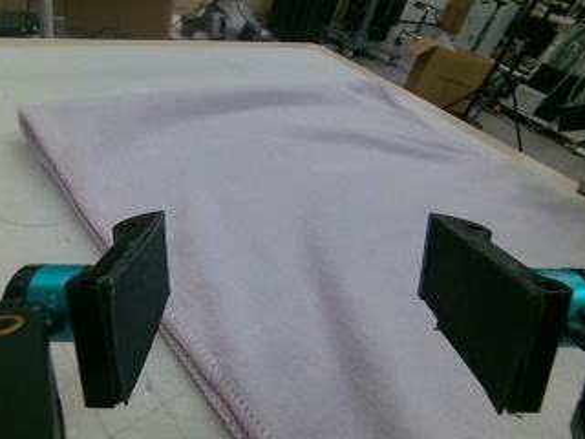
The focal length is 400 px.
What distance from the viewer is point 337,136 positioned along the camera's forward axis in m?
0.36

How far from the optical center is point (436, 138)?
1.425 ft

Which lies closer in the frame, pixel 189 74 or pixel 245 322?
pixel 245 322

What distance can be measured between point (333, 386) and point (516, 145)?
9.518ft

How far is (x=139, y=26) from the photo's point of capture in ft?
6.67

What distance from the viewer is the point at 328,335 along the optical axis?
0.610ft

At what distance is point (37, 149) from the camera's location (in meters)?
0.22

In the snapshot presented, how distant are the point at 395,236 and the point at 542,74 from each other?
349.3cm

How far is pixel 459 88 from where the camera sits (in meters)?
2.69

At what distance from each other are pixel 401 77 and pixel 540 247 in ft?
10.01

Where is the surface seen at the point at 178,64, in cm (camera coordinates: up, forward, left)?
(15.5, 38.7, 11.5)

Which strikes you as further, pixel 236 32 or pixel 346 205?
pixel 236 32

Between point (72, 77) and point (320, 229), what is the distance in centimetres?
23.5

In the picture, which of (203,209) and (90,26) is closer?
(203,209)

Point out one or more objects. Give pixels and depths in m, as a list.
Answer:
- stitched hem (198, 357): 0.156 m

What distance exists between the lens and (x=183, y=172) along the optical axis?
0.25 m

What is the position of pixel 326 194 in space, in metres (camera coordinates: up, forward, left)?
(0.017, 0.281, -0.023)

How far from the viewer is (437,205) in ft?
1.04
